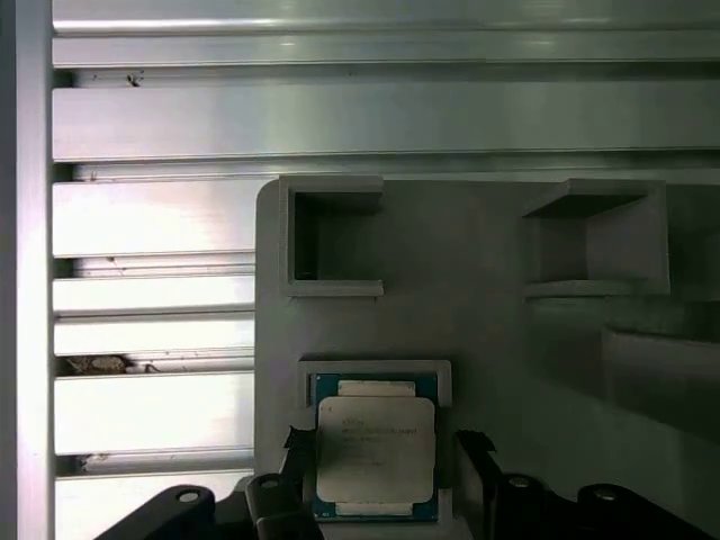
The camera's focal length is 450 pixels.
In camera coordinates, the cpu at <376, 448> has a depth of 16 centimeters.
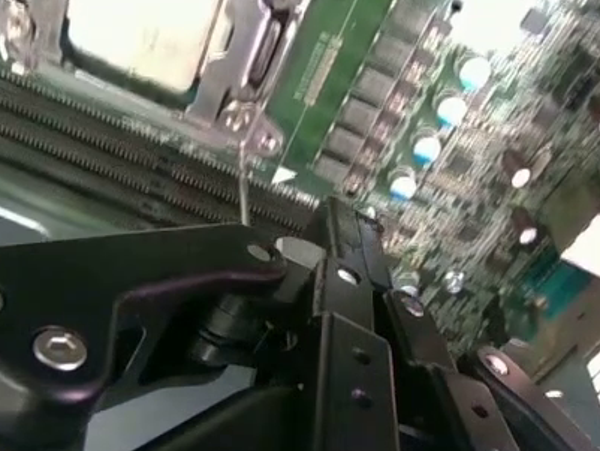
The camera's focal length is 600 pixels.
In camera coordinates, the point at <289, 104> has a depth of 19 centimeters.
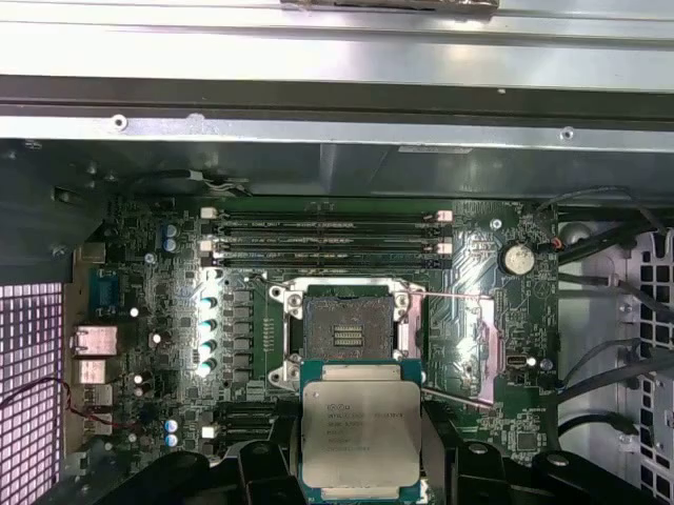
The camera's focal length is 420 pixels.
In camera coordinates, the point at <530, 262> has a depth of 28 centimeters.
